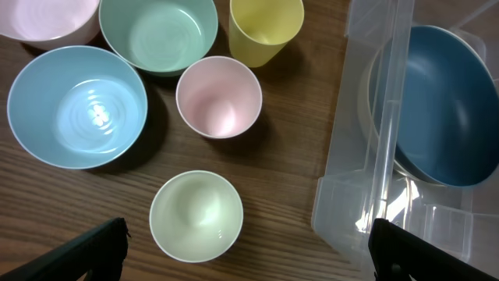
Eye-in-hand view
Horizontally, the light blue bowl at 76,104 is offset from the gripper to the left.
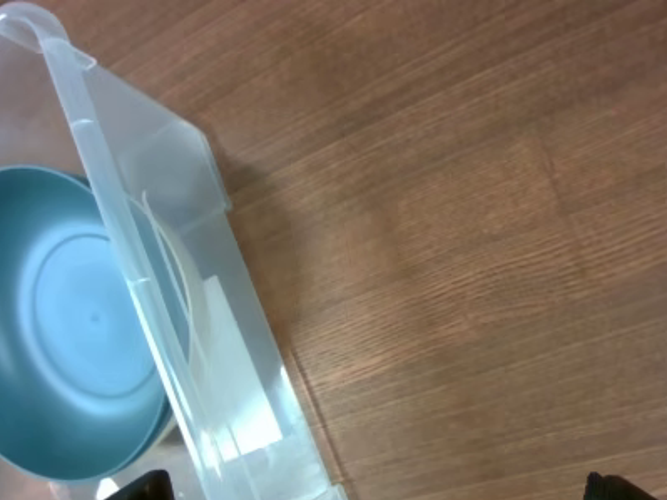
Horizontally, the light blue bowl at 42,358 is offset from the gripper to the left.
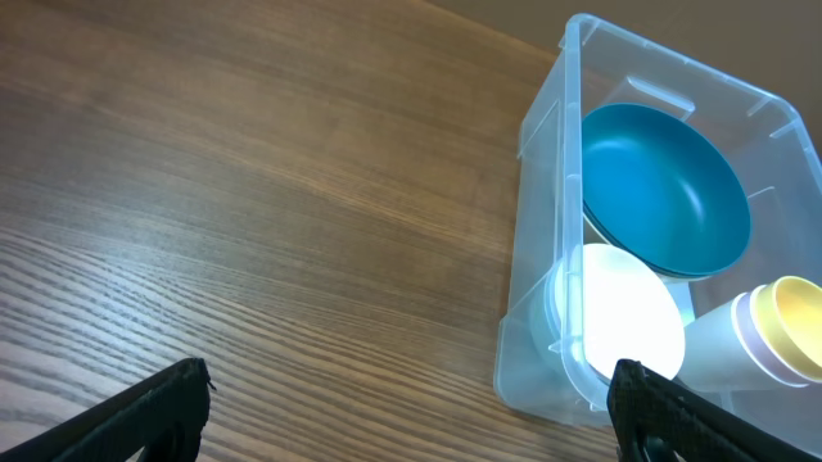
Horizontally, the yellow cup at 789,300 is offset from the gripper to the right.
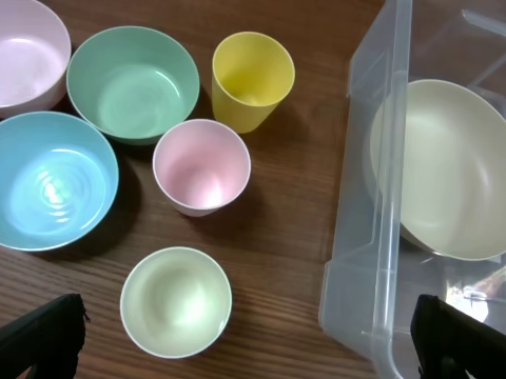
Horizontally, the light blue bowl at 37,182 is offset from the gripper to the left.
